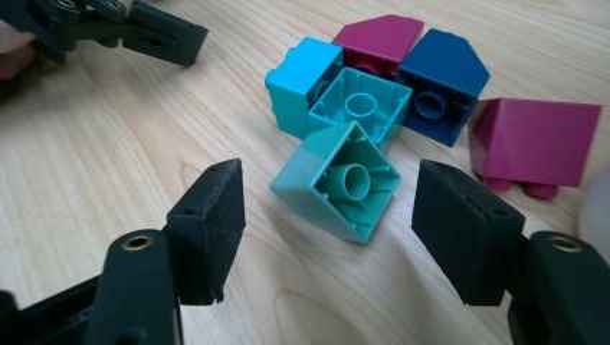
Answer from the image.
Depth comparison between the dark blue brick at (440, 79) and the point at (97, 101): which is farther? the point at (97, 101)
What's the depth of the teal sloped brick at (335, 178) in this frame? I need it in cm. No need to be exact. 11 cm
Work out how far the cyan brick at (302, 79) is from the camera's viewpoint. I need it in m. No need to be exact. 0.13 m
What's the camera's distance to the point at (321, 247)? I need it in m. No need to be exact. 0.12 m
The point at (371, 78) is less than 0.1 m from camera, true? no
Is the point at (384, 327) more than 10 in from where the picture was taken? no
